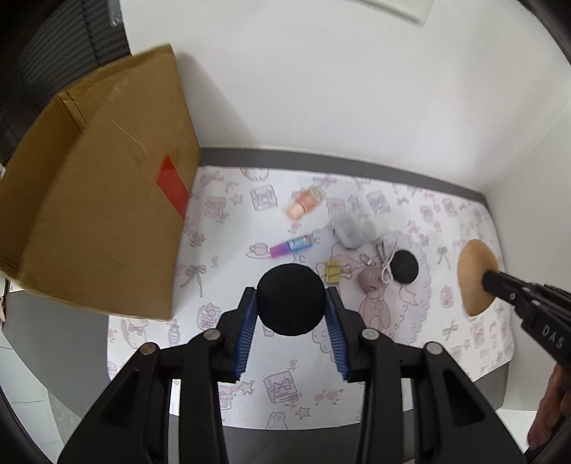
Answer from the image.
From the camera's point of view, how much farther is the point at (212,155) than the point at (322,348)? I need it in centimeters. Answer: 9.3
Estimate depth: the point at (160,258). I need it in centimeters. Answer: 23.1
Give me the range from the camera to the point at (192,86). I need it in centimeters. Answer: 23.8
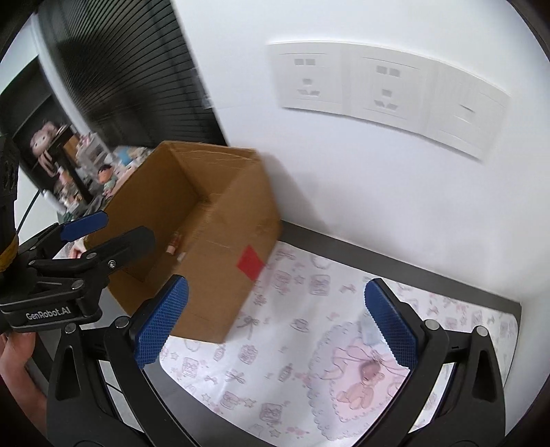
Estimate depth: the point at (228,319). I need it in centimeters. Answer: 36.9
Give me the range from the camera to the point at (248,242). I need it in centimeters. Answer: 35.5
